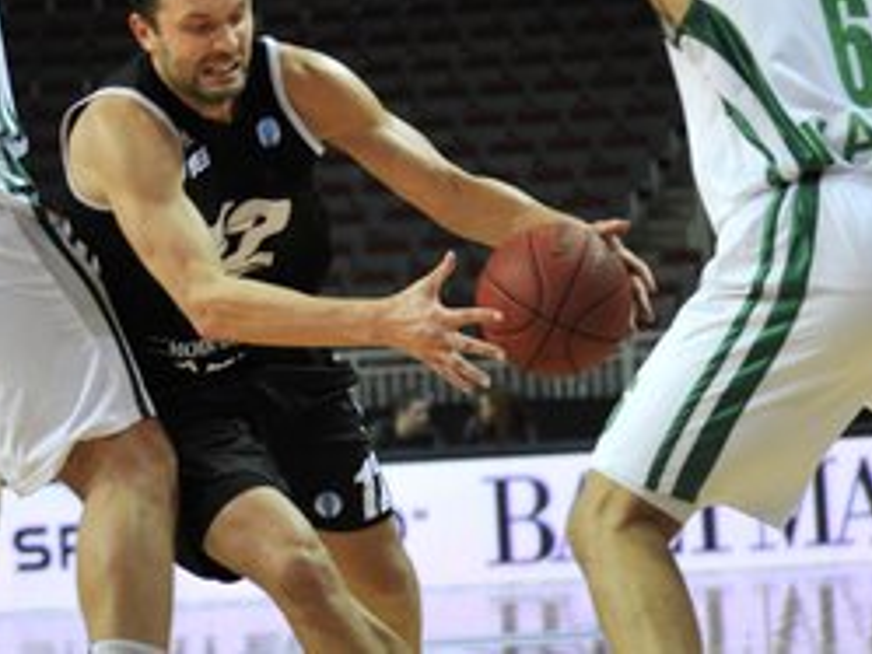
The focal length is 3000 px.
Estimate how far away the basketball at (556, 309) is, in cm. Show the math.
Endpoints: (475, 299), (637, 299)
True span ≈ 28.6 cm
Span in pixels = 637 - 475 = 162 px
Distance from the camera = focal length × true span / span in pixels = 3000 × 28.6 / 162 = 529.6 cm
